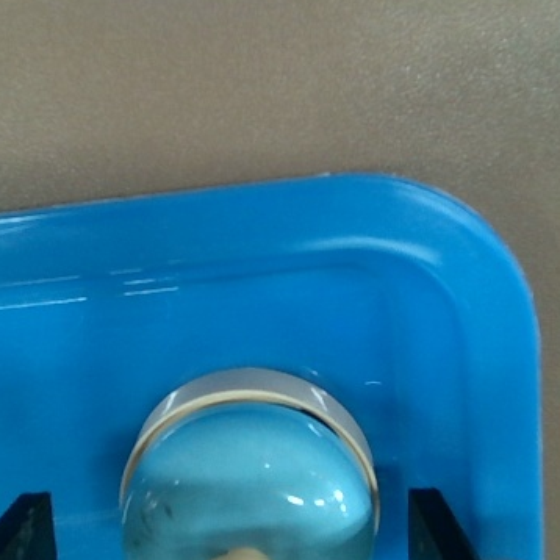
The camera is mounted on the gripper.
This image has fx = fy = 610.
Q: In this wrist-cam shot, is the blue tray at 471,263 on the left or the right side of the fingers?
A: Right.
Q: State the up/down offset of the blue tray at 471,263 from the gripper's pointing line in the gripper's frame.
A: Up 6.8 centimetres.
Q: Is the separation between the pale blue dome bell at 249,507 and the tool tip below 8.1 centimetres? Yes or no?
A: Yes.
Q: Range to the blue tray at 471,263?
A: 11.4 centimetres.
